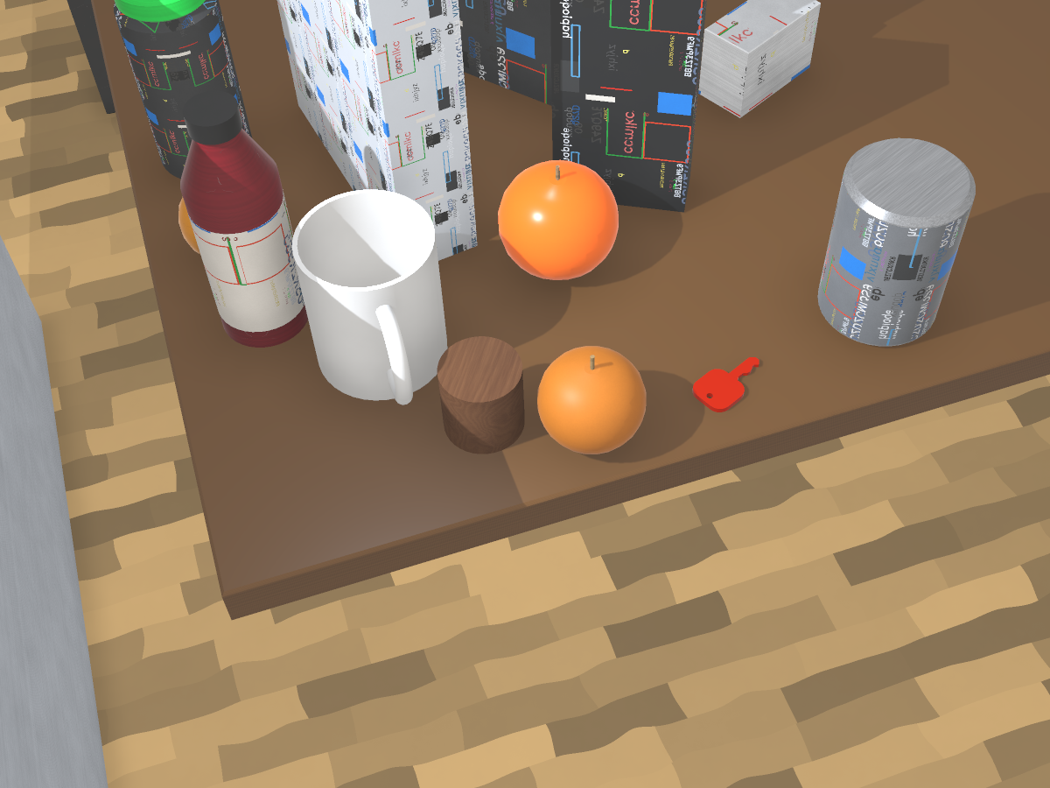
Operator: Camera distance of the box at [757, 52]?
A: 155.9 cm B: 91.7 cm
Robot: B
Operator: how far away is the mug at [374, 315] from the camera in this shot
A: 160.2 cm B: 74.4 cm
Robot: B
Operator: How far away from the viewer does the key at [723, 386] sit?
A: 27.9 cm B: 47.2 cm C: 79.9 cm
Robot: C
